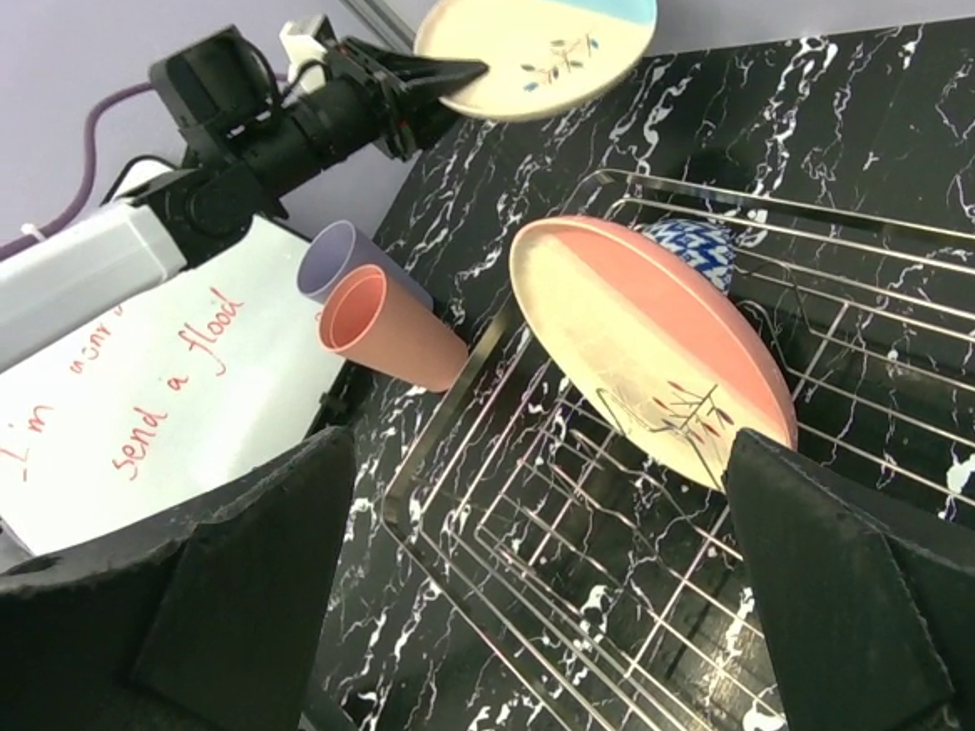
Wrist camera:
**Do we move right or left to line up with the pink cup?**
Left

**Robot, how far forward along the gripper's axis is the pink cup from your fingertips?**
0.298 m

**What's the horizontal offset of the blue-white patterned bowl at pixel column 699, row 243 from the tool tip in this view?**
Right by 0.104 m

**Range to the blue-white patterned bowl?**
0.419 m

